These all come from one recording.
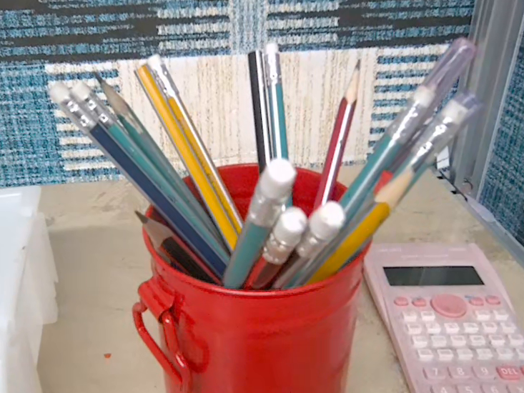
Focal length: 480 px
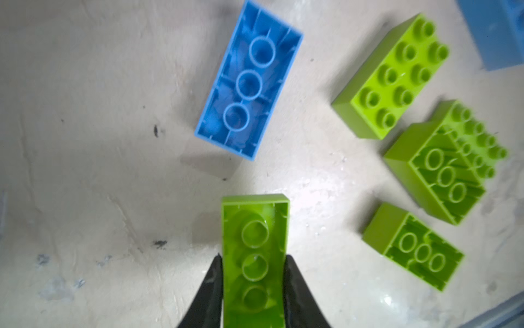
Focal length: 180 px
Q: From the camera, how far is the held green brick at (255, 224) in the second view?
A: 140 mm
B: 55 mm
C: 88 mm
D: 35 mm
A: C
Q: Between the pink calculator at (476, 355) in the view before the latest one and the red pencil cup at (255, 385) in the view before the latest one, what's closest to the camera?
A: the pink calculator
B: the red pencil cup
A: B
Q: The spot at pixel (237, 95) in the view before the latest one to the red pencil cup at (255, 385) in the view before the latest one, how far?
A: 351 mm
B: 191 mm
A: A
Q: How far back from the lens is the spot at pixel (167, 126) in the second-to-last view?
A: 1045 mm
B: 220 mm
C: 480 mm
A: B
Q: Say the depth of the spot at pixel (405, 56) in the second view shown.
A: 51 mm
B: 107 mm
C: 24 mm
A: B
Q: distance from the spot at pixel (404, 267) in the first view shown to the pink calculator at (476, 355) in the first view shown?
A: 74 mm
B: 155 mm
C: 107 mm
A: A
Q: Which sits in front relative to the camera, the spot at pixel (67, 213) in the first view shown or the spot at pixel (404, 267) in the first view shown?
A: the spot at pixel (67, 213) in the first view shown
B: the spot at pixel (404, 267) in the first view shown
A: B
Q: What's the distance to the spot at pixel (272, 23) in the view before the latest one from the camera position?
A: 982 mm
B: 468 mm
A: B
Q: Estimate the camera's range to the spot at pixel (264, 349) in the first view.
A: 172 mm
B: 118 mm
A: A
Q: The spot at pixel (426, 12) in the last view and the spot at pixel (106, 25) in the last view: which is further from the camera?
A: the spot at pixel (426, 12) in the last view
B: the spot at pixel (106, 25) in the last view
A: A
